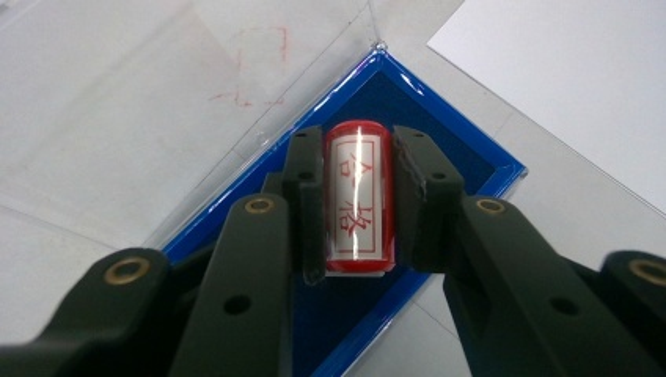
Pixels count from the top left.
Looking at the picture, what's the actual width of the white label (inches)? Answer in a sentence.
To grasp the white label, the gripper must open about 0.6 inches.
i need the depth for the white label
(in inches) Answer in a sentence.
Seen from the camera, the white label lies at a depth of 4.1 inches.
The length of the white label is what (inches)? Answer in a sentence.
The longest side of the white label is approximately 1.5 inches.
